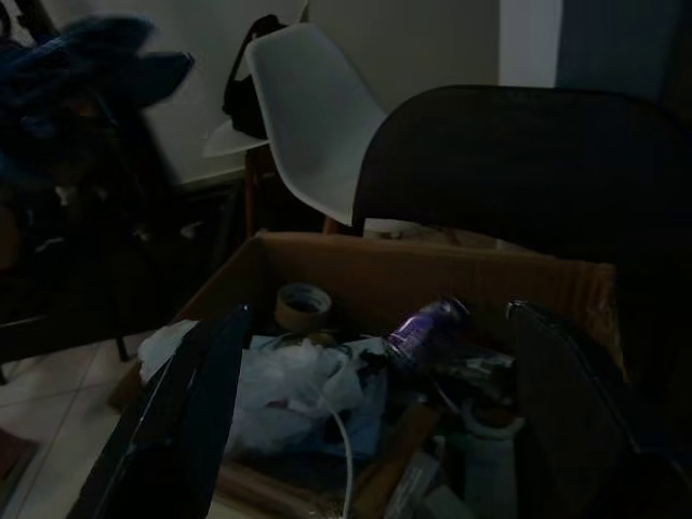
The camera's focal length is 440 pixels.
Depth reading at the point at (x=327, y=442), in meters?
0.405
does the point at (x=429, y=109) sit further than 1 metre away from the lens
No.
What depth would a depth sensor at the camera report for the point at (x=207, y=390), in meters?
0.079
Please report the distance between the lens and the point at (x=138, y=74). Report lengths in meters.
0.237
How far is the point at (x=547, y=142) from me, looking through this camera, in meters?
0.449
